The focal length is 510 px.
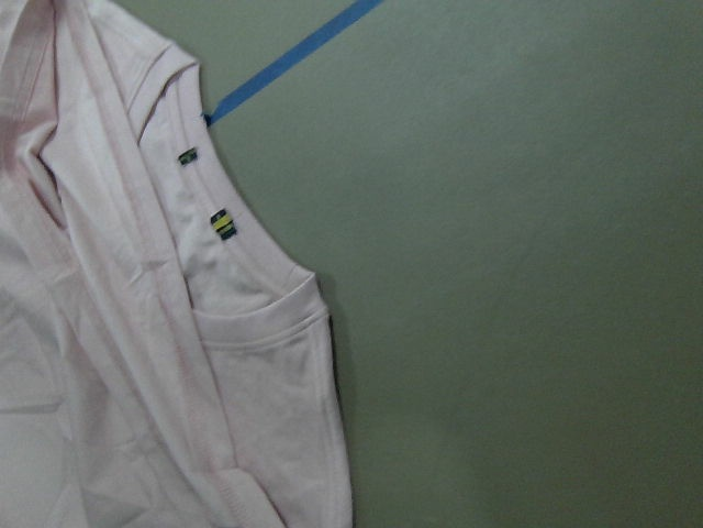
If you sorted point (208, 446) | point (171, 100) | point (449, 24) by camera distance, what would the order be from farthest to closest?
point (171, 100), point (208, 446), point (449, 24)

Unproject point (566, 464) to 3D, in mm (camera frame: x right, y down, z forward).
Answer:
(96, 91, 229)

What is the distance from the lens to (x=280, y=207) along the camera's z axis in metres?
0.283

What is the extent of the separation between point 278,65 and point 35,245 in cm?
19.8

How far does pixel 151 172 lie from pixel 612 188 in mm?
255

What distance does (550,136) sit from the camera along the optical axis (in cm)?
24.1

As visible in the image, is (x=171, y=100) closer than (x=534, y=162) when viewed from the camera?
No

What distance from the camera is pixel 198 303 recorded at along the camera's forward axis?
29.7 cm

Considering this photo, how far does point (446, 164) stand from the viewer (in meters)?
0.256

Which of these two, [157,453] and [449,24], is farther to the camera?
[157,453]

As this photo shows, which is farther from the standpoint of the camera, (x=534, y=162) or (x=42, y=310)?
(x=42, y=310)

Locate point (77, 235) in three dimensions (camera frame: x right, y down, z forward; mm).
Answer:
(-174, -17, 322)

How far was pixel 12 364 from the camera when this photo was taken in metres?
0.333

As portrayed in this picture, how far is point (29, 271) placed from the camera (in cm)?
33.1

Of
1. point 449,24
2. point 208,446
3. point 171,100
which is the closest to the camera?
point 449,24

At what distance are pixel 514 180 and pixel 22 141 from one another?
32.1 centimetres

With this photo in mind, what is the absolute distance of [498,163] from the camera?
0.814 ft

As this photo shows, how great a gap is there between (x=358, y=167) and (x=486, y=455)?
0.157 m

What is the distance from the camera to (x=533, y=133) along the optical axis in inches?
9.60

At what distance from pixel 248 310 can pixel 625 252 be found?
0.630 feet

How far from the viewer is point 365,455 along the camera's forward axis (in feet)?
0.848

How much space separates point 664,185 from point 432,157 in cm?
10.5

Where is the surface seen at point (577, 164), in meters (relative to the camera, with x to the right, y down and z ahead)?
(0.105, -0.046, 0.237)
